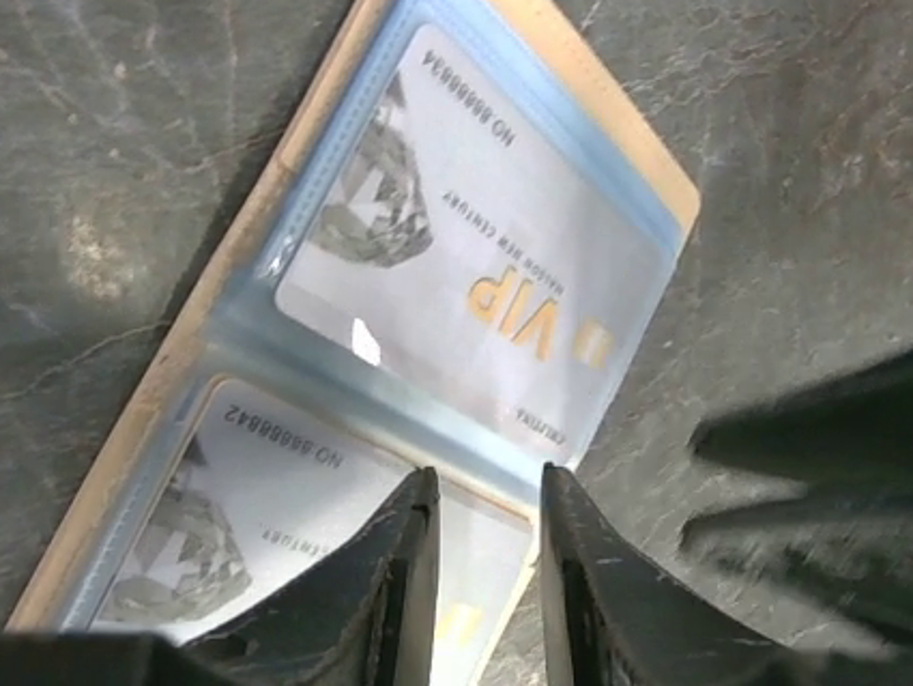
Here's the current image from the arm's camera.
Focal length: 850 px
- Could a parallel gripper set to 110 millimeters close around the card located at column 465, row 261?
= Yes
